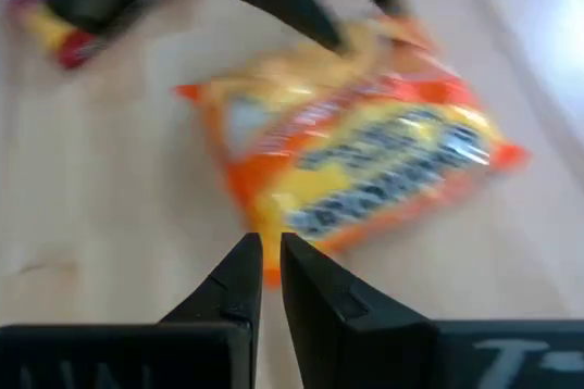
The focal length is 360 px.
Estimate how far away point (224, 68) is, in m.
0.219
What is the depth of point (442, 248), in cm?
16.7
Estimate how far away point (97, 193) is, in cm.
19.8
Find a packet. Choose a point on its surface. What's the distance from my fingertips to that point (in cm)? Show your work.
Where the fingertips would meet: at (277, 252), depth ≈ 10.9 cm
Packet: at (358, 150), depth ≈ 15.8 cm
Ahead = object depth - fingertip depth = 15.8 - 10.9 = 4.9 cm
Right of the fingertips ≈ 4.1 cm
Down from the fingertips ≈ -3.7 cm
Straight-line distance = √(ahead² + right² + down²) = √(4.9² + 4.1² + (-3.7)²) = 7.4 cm
